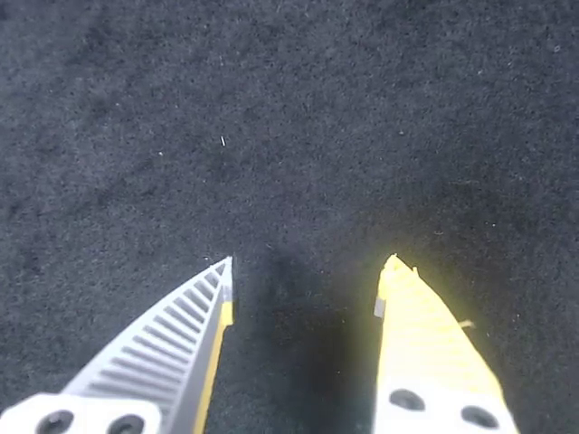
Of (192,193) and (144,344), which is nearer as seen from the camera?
(144,344)

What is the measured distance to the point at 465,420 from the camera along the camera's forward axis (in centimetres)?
7.1

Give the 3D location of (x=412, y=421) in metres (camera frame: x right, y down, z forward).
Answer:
(0.023, 0.036, 0.071)

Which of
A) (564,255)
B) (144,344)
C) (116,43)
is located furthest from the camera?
(564,255)

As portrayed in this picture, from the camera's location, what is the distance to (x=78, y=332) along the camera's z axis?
14.4cm

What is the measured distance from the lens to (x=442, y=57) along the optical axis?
0.15m

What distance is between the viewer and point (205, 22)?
140 millimetres

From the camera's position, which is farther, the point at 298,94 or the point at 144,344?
the point at 298,94

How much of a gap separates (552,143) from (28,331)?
0.20m

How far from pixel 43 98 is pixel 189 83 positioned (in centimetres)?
4.8

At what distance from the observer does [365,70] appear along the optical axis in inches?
5.79

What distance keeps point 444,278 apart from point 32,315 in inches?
5.85

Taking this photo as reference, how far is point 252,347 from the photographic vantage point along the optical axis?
5.92 inches

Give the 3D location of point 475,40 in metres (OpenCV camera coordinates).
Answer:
(0.072, -0.062, 0.151)

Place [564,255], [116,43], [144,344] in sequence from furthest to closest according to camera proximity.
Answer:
[564,255] > [116,43] > [144,344]

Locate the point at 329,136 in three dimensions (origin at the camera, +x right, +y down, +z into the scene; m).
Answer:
(0.018, -0.027, 0.147)

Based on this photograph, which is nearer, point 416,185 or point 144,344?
point 144,344

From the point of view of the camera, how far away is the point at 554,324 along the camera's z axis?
162 mm

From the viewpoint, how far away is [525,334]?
0.16 meters

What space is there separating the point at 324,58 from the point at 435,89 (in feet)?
0.14

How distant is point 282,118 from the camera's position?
145 mm

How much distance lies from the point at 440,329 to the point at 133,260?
0.333 ft

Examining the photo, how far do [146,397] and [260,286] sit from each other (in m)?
0.07
